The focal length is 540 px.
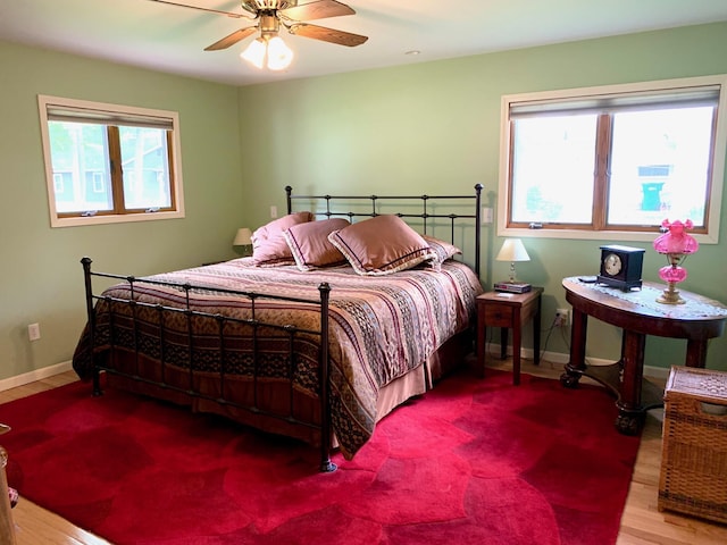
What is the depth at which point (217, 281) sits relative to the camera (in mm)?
3506

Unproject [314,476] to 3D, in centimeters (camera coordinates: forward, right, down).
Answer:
(257, -23, 96)

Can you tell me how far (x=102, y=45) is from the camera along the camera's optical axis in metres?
3.74

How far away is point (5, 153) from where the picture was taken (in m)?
3.65

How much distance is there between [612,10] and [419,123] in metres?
1.65

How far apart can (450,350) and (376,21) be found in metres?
2.23

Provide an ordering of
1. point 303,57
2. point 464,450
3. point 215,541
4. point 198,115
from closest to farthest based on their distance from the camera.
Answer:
1. point 215,541
2. point 464,450
3. point 303,57
4. point 198,115

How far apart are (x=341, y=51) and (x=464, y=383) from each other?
8.37 ft

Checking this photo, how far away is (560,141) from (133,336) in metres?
3.24

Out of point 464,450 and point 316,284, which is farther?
point 316,284

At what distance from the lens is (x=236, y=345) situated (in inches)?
113

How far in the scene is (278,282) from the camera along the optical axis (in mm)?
3498

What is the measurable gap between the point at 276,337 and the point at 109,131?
264 centimetres

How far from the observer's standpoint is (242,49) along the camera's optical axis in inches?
155

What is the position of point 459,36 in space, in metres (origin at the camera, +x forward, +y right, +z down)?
(3.65, 0.65, -1.58)

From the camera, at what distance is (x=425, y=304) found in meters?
3.40

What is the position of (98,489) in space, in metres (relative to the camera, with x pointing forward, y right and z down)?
(2.47, -1.21, 0.99)

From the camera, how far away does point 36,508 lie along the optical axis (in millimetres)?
2354

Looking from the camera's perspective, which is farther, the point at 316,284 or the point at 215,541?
the point at 316,284

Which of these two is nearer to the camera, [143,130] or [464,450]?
[464,450]

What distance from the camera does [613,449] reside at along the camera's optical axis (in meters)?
2.79

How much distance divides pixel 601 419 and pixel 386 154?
2649 millimetres

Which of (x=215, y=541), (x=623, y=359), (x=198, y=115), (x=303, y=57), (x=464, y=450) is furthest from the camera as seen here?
(x=198, y=115)
